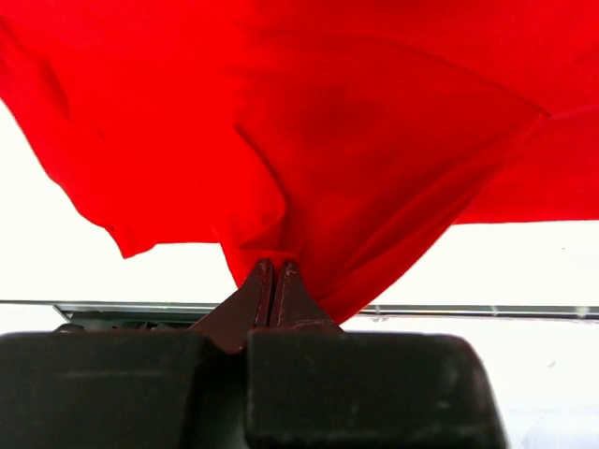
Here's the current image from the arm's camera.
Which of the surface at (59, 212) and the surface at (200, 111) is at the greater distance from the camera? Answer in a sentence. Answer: Of the surface at (59, 212) and the surface at (200, 111), the camera is farther from the surface at (59, 212).
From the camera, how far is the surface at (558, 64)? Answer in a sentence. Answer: The range from the camera to the surface at (558, 64) is 0.162 m.
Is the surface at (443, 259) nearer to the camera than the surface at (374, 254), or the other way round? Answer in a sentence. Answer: Between the surface at (374, 254) and the surface at (443, 259), the one more in the foreground is the surface at (374, 254).
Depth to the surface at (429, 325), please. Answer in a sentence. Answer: Along the camera's viewing axis, the surface at (429, 325) is 0.322 m out.
